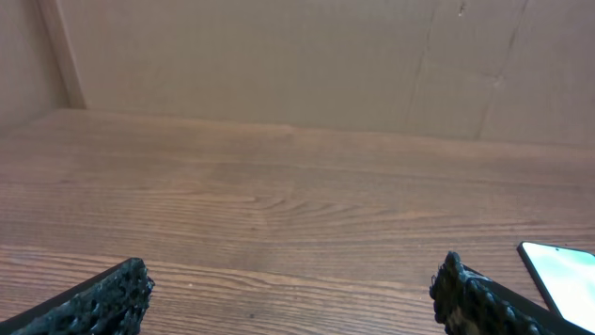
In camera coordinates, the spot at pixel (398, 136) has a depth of 59.2 centimeters.
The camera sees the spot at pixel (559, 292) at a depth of 28.6 centimeters.
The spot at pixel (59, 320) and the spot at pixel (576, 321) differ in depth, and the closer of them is the spot at pixel (59, 320).
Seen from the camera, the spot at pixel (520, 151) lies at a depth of 56.4 centimeters.
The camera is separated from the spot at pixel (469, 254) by 33.2 centimeters.
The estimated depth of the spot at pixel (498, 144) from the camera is 58.4 centimeters.
